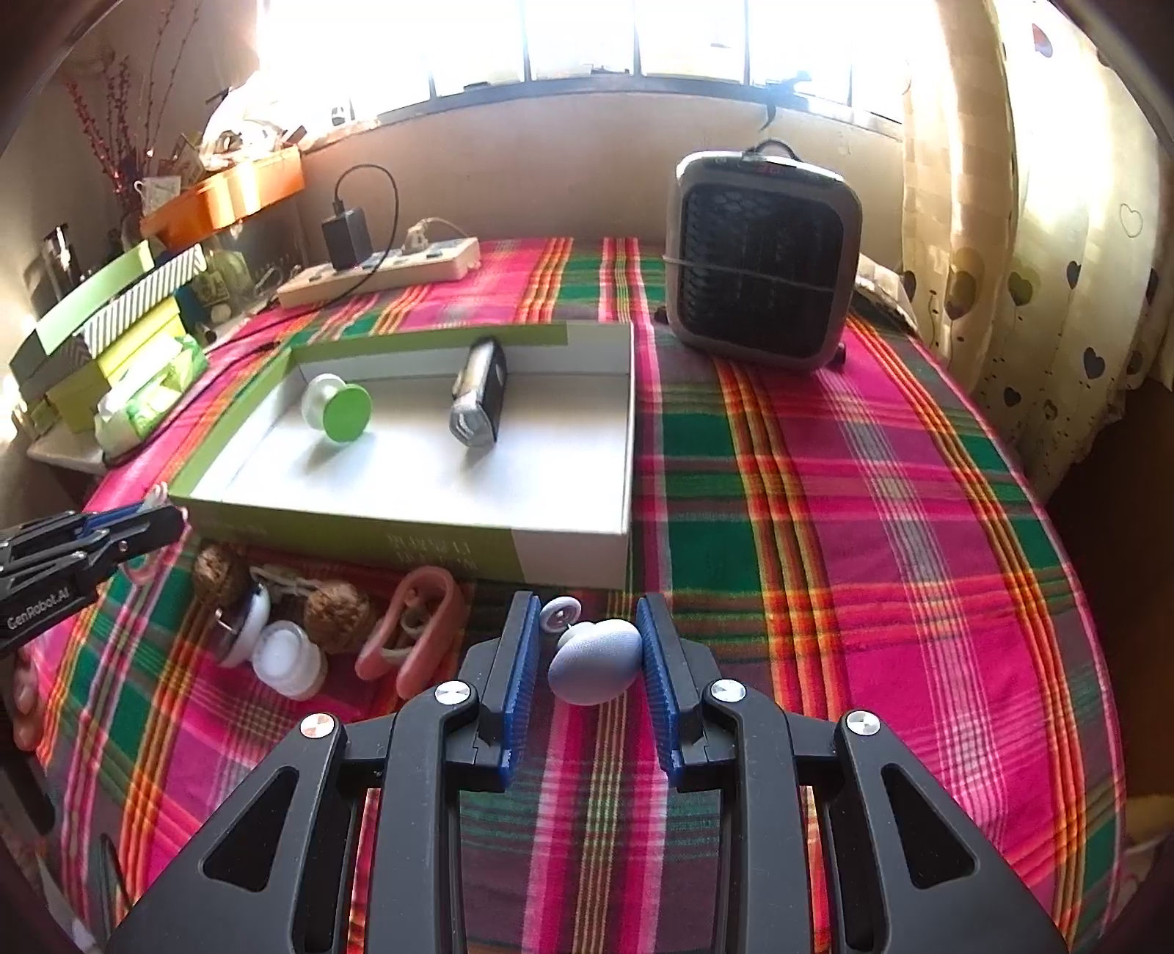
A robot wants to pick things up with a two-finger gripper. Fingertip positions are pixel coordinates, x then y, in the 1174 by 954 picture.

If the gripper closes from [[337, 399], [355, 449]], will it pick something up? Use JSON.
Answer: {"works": true}

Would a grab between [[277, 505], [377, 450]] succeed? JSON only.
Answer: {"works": false, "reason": "misses"}

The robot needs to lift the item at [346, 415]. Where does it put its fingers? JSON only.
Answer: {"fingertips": [[298, 447], [387, 398]]}

